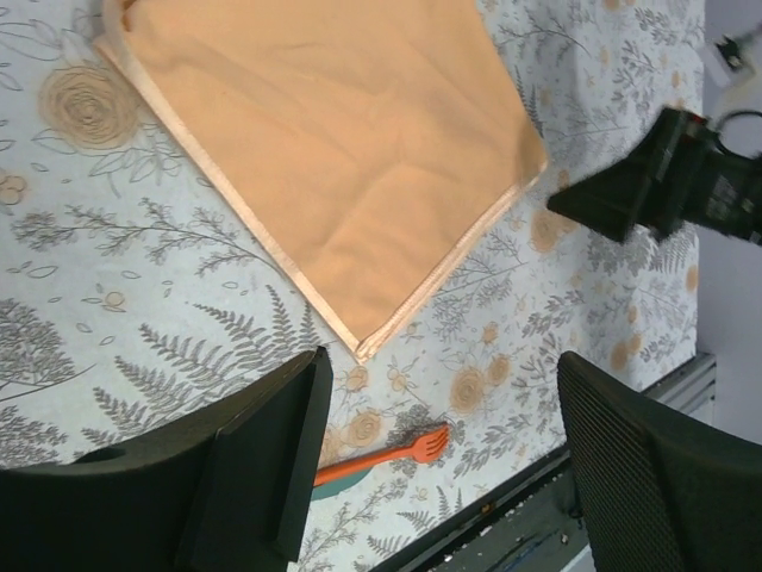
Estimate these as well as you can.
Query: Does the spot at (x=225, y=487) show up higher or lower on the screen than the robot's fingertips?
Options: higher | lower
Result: lower
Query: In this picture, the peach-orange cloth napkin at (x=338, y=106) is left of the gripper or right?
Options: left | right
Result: left
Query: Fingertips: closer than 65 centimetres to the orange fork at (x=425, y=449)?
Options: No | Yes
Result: Yes
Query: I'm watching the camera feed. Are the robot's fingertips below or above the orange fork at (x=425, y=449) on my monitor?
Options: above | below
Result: above
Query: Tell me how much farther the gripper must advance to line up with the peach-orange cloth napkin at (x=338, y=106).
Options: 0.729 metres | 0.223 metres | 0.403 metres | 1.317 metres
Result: 0.223 metres
